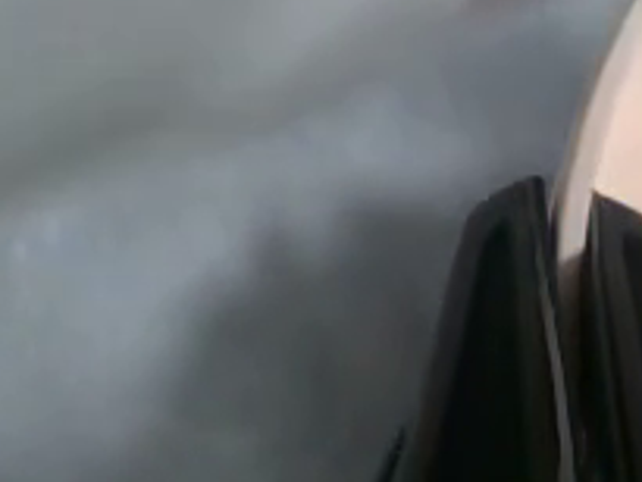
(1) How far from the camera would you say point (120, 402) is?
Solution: 72.2 cm
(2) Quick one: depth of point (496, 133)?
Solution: 74.3 cm
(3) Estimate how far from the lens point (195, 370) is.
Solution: 72.6 cm
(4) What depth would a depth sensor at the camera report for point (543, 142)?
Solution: 74.7 cm
